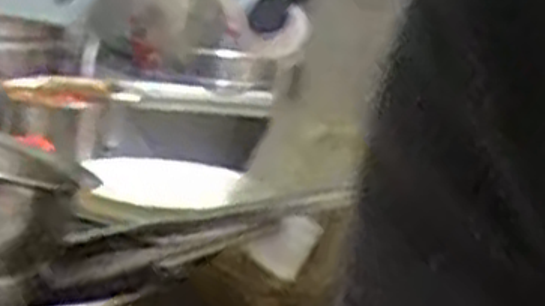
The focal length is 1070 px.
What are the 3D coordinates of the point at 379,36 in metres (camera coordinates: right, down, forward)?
(0.114, -0.124, 1.142)

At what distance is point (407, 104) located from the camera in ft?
0.928

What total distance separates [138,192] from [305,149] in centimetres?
54.8

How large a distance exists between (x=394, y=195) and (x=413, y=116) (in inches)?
0.86

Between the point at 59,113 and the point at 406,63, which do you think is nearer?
the point at 406,63

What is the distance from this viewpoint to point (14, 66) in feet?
8.854

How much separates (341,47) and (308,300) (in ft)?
0.873

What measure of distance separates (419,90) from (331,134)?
2.545 feet

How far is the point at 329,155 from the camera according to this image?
41.60 inches

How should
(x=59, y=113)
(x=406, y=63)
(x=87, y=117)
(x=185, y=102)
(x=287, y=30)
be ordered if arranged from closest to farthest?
(x=406, y=63) < (x=287, y=30) < (x=87, y=117) < (x=59, y=113) < (x=185, y=102)

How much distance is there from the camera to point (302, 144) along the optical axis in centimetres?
105.6

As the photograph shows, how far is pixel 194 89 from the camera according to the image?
2.789m

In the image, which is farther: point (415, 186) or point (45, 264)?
point (45, 264)

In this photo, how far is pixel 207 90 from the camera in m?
2.815

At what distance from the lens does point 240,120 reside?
9.437 ft

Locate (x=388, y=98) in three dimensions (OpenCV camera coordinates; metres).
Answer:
(0.031, -0.014, 0.283)

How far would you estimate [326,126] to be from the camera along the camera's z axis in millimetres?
1053

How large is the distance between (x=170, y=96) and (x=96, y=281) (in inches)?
64.44

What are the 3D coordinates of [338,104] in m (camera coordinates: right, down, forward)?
(0.067, -0.050, 1.089)

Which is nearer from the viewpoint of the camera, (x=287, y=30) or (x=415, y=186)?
(x=415, y=186)

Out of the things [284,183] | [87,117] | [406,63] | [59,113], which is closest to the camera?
[406,63]

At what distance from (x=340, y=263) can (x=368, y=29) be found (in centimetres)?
26.5

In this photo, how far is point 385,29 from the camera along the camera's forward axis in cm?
115.1
